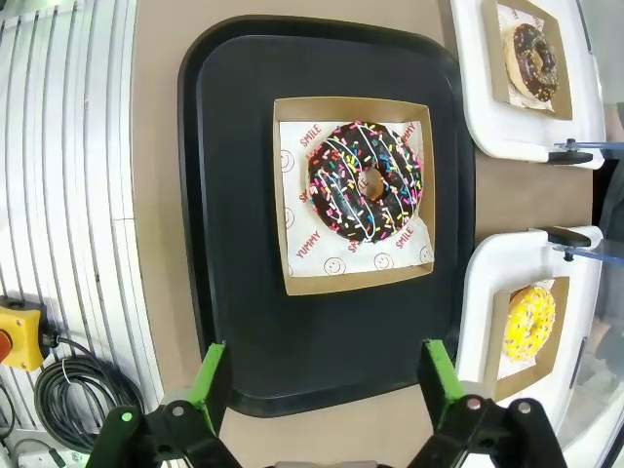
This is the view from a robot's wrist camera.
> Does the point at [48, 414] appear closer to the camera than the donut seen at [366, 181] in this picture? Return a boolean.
False
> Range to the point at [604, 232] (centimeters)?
About 40.5 centimeters.
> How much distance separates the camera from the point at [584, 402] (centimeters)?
41.9 centimeters, roughly.
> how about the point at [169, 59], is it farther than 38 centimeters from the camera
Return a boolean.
False
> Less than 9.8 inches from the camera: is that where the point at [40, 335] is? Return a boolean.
False
